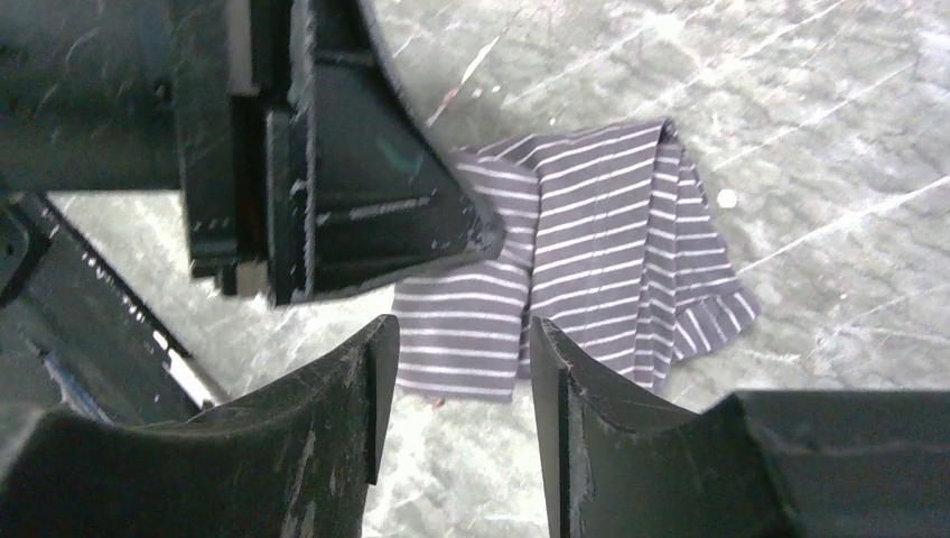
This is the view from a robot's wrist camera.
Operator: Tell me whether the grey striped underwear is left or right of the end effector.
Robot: right
